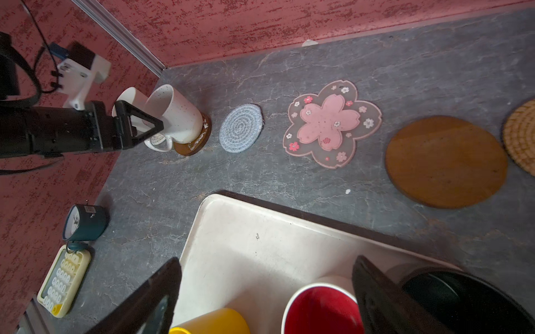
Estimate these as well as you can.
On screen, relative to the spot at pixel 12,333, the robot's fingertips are higher.
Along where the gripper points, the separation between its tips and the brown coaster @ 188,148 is 33.9 centimeters.
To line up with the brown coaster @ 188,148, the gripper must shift left.
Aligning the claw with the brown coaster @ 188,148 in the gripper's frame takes 17.8 centimeters to the left and 7.7 centimeters down.
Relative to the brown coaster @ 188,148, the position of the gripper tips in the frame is lower.
